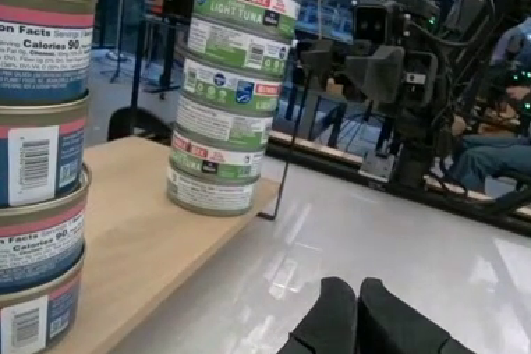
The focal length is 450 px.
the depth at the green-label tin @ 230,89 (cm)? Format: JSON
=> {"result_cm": 37.1}
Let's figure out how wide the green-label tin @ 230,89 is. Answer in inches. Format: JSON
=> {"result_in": 1.2}
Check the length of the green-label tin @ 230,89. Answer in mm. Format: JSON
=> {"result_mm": 80}
